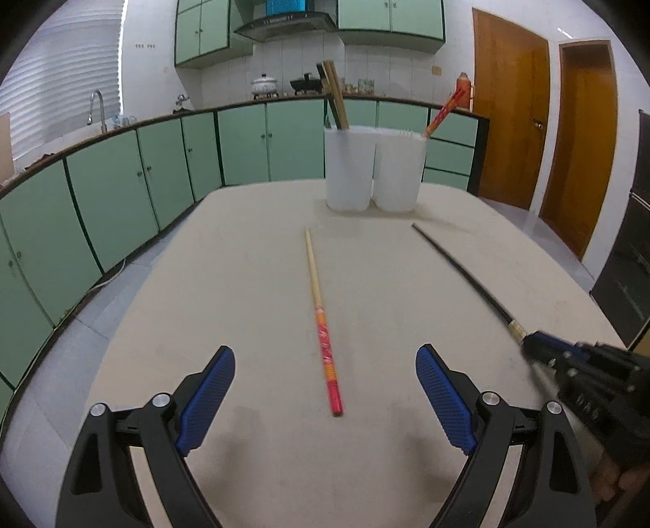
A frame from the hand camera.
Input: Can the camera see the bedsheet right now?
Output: No
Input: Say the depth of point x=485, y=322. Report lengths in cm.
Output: Approx. 18.6 cm
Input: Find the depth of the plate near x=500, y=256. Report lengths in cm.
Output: I don't see any plate in this image.
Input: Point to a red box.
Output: There isn't a red box in this view.
